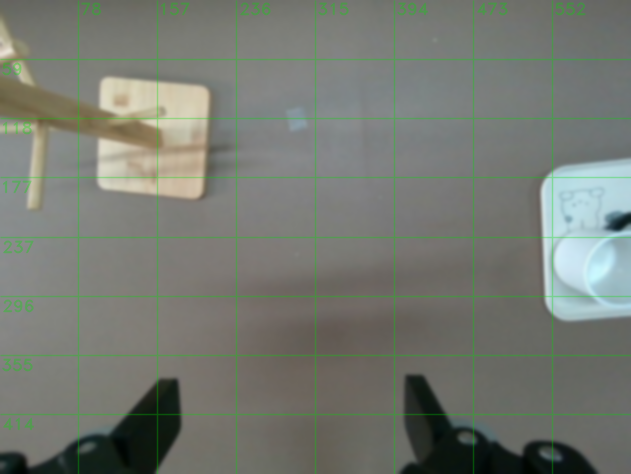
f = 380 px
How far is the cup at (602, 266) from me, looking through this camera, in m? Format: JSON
{"answer_m": 0.538}
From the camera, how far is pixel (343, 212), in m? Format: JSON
{"answer_m": 0.553}
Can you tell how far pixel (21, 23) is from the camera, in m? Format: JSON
{"answer_m": 0.548}
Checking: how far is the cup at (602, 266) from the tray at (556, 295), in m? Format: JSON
{"answer_m": 0.074}
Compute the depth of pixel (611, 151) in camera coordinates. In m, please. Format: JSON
{"answer_m": 0.520}
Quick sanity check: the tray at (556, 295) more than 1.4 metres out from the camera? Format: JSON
{"answer": false}
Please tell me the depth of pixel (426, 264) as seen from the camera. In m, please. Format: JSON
{"answer_m": 0.555}
